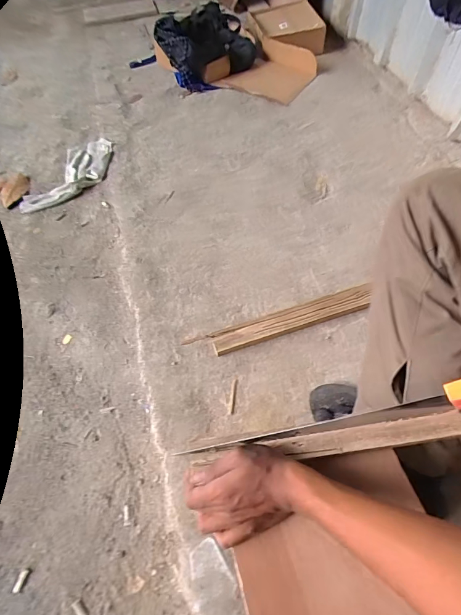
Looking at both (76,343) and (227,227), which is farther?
(227,227)

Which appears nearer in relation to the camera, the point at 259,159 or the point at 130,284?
the point at 130,284

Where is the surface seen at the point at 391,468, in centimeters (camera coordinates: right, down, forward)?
(19.6, 19.7, 42.6)

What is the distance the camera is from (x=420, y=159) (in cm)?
109.5

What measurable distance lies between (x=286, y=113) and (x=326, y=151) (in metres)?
0.233

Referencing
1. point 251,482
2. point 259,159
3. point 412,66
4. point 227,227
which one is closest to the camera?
point 251,482

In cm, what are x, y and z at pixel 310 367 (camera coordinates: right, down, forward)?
(16.8, 12.6, 73.0)

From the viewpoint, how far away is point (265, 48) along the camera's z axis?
1314 mm

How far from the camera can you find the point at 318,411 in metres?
0.656

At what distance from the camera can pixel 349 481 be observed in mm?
425

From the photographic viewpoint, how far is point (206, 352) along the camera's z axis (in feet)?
2.473

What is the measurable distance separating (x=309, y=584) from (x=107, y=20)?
1938 mm

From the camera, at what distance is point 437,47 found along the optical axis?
1.113m

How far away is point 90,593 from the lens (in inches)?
21.97

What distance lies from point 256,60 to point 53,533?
1.563 m

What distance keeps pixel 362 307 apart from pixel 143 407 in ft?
1.688

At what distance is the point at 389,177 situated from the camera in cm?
104.7

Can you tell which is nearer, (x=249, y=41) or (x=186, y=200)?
(x=186, y=200)

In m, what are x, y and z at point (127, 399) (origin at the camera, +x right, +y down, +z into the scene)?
(-0.214, 0.189, 0.722)

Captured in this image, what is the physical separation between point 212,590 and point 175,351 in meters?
0.415

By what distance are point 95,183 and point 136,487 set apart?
0.830 m

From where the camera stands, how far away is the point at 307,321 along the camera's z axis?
0.759 metres

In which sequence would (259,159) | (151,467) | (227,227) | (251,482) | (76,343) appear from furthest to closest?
(259,159)
(227,227)
(76,343)
(151,467)
(251,482)
